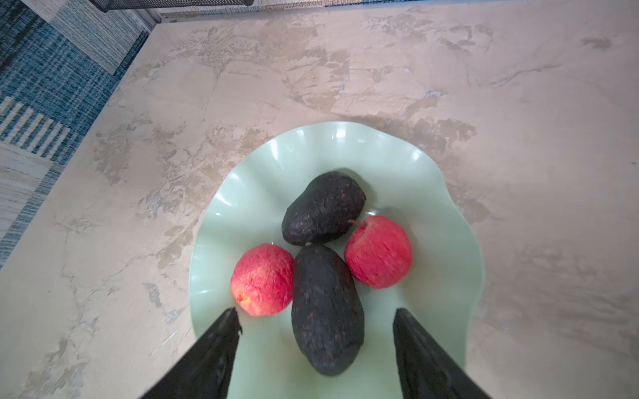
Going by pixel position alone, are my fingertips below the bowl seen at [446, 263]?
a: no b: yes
b: yes
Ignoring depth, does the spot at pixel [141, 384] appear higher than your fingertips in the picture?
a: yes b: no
b: no
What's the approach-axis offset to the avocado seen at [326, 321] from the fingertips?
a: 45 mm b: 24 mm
a: 45 mm
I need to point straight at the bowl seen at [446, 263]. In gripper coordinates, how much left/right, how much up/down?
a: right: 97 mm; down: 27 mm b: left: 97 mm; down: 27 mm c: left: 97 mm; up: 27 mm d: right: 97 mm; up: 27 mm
a: right: 97 mm; down: 27 mm
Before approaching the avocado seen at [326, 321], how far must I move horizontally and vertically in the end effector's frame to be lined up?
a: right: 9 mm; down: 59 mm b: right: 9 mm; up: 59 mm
a: right: 9 mm; down: 59 mm
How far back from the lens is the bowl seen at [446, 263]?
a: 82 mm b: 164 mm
b: 164 mm
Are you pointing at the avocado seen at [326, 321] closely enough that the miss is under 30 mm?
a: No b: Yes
a: No
